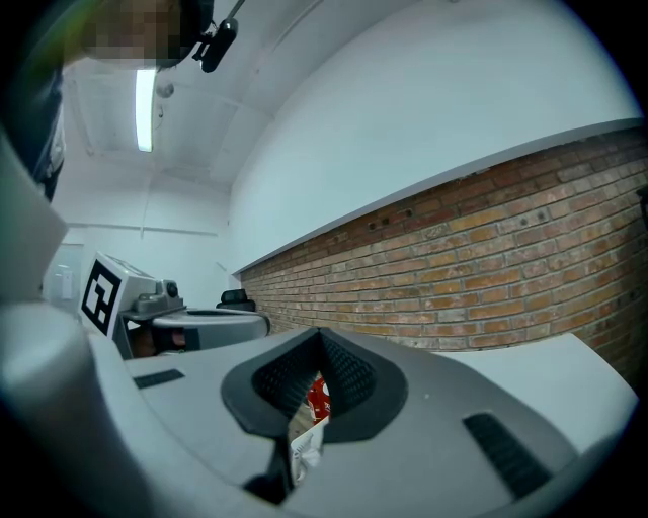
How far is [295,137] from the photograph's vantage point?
1.066m

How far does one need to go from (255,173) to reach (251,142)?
649mm

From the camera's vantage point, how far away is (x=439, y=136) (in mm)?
395

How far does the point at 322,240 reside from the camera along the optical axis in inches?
39.64

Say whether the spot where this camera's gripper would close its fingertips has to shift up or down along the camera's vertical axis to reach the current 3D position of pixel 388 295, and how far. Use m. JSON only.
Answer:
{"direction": "down", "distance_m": 0.133}

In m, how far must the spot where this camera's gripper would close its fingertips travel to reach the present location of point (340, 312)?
0.826

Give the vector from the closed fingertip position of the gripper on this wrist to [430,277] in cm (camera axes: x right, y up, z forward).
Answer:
(44.7, -3.3, 44.9)

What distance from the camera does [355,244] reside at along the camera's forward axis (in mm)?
825

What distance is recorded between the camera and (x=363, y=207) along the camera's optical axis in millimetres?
651

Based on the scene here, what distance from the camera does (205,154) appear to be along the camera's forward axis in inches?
67.88

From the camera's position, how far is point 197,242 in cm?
208.5

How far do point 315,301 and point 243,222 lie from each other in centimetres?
148.0

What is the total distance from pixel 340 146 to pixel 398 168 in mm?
387

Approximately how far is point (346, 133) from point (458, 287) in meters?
0.920

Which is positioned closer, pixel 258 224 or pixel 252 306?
pixel 258 224

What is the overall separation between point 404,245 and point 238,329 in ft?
2.270

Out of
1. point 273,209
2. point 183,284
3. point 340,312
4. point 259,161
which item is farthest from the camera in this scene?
point 183,284

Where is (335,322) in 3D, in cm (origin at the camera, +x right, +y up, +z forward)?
(7.1, -40.5, 90.1)

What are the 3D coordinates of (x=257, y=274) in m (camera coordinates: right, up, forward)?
(-0.814, -0.219, 1.784)

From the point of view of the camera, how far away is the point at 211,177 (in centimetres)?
221.7

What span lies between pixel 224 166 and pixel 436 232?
2.967 meters

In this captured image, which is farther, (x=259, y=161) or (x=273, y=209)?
(x=259, y=161)

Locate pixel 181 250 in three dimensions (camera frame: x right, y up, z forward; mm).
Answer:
(-2233, 101, 1893)

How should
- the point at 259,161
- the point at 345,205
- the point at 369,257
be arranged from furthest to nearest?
the point at 259,161
the point at 369,257
the point at 345,205

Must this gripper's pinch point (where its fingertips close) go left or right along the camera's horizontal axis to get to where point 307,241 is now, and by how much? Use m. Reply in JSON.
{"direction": "left", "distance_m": 0.117}

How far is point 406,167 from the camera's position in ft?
1.638

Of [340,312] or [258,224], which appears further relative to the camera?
[258,224]
